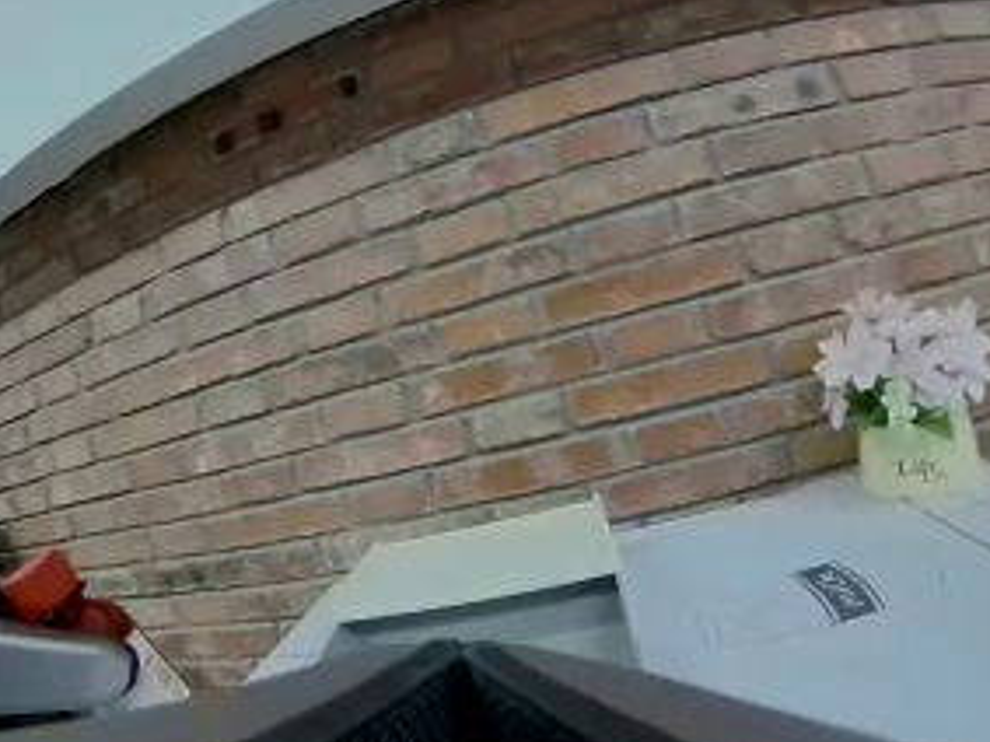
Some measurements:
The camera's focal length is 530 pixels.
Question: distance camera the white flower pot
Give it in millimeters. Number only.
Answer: 428

